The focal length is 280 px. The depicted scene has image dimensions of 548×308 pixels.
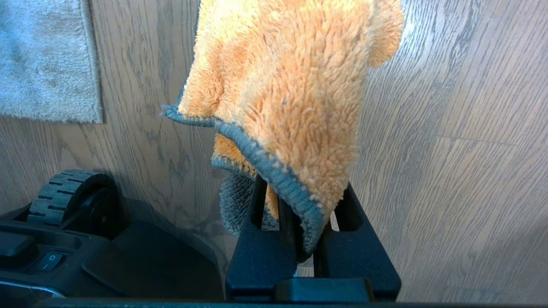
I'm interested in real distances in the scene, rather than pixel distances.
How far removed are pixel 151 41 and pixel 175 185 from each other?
0.792 ft

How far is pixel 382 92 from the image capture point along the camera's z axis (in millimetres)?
406

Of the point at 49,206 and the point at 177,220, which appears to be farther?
the point at 177,220

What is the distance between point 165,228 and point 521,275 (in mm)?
696

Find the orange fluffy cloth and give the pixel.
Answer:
(291, 86)

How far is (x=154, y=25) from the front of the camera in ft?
1.289

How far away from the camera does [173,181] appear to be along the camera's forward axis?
496mm

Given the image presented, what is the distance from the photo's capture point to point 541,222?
0.473 m

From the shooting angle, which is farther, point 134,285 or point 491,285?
point 491,285

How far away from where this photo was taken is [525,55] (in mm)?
375

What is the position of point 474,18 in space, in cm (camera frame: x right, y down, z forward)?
(26.5, -17.5, 36.0)

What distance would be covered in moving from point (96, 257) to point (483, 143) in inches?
23.20

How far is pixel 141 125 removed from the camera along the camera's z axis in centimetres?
45.6

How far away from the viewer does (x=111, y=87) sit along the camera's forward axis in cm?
43.3

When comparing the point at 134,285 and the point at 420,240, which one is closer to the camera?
the point at 134,285

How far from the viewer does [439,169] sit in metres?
0.452

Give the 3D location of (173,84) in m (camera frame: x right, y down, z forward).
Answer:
(-0.154, -0.103, 0.425)

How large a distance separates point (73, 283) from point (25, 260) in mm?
72
